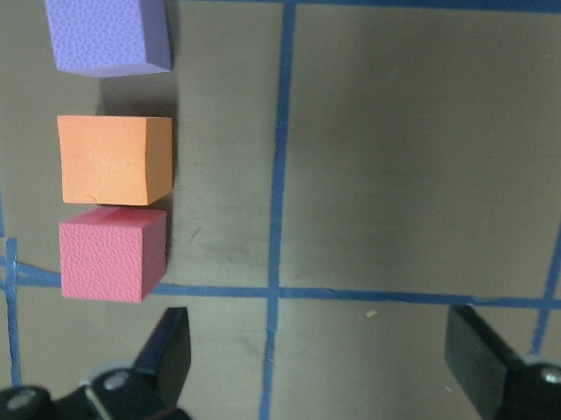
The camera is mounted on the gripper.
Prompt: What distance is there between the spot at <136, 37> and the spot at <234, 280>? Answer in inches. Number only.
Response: 8.2

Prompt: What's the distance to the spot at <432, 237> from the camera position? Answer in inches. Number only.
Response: 14.2

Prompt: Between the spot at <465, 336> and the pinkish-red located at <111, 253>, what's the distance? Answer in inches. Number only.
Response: 10.1

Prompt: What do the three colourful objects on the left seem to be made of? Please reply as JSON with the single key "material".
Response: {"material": "foam"}

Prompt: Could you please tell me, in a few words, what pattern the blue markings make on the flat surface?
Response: A grid of crossing lines

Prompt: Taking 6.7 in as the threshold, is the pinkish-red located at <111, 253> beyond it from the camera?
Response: Yep.

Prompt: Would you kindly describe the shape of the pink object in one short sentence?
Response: The pink object is shaped roughly like a cube.

